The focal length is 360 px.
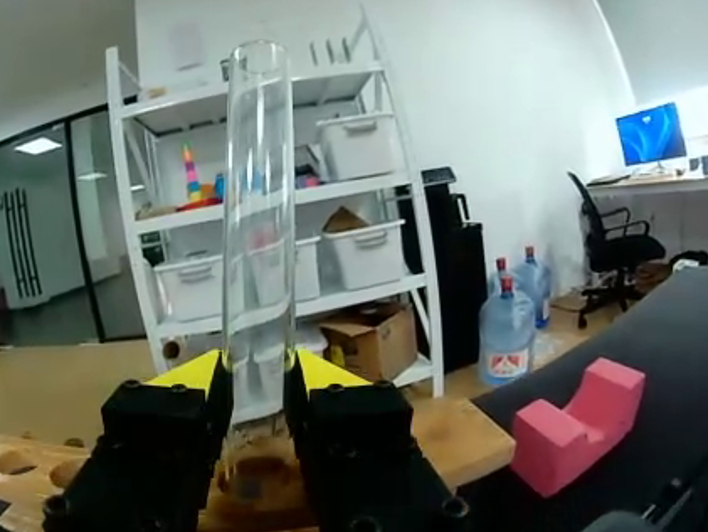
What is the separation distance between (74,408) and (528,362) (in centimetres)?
243.0

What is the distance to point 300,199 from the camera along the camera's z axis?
1289mm

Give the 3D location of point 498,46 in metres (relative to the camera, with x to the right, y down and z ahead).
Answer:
(1.073, -1.394, 1.930)

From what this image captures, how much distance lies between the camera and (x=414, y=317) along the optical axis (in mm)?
1643

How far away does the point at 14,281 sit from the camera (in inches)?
94.77

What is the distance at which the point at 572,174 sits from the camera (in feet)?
5.53

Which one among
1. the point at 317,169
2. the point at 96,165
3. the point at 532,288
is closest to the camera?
the point at 317,169

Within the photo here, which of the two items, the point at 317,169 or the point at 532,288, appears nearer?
the point at 317,169

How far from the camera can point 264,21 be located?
1579 millimetres

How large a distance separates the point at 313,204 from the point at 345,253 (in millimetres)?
492

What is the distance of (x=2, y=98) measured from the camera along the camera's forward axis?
1.82 metres

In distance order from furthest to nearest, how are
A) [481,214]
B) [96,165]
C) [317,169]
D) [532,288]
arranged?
[96,165]
[481,214]
[532,288]
[317,169]

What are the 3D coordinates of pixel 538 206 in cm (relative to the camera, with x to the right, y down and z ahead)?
(127.0, -34.9, 214.8)

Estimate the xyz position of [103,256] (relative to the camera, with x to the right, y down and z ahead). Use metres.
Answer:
(-2.284, -0.032, 2.697)

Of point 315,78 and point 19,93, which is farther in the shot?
point 19,93

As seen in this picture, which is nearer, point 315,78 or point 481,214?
point 315,78

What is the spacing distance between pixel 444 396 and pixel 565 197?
1648mm

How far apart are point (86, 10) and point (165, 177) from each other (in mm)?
1489

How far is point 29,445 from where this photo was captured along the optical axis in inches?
3.20

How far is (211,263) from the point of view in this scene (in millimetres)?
1225

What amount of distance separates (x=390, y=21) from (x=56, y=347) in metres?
3.91

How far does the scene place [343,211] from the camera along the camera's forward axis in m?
1.58

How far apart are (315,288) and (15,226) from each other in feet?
11.12
